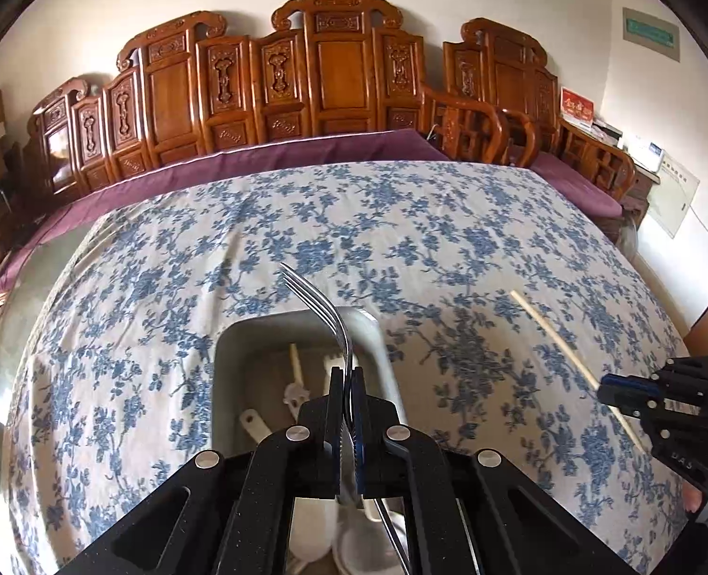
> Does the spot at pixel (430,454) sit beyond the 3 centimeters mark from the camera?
Yep
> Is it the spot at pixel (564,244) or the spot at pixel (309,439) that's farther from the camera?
The spot at pixel (564,244)
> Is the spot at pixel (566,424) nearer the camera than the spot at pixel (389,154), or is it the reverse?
The spot at pixel (566,424)
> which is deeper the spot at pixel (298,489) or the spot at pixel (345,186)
The spot at pixel (345,186)
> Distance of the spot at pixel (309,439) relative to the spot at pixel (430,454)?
3.4 centimeters
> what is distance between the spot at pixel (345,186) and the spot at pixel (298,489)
47.3 centimeters
